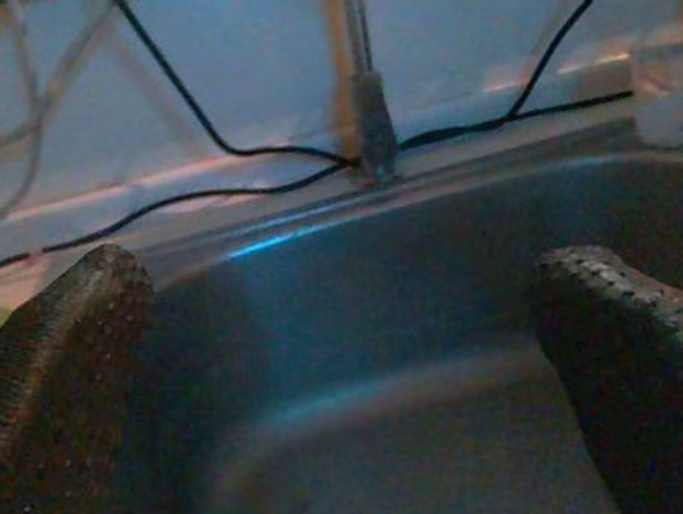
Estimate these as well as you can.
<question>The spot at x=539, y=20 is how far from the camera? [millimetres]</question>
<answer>543 mm</answer>
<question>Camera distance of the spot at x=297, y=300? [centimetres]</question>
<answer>47.3 cm</answer>
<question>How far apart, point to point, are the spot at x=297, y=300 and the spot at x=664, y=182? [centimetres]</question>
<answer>29.0 cm</answer>
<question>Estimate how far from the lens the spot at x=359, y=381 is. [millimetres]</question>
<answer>512 mm</answer>
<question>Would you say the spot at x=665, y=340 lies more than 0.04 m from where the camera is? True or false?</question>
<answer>true</answer>
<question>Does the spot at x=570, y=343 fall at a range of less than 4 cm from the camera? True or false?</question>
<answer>false</answer>
